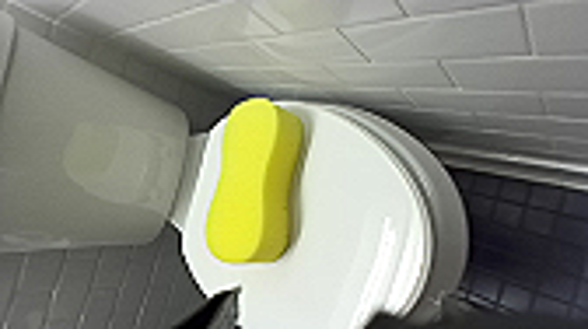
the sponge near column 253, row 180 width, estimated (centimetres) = 10.4
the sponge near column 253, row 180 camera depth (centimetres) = 42.4
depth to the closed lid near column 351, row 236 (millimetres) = 375
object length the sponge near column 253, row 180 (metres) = 0.223
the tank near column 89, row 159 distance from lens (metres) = 0.569
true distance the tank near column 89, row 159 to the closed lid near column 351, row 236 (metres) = 0.499
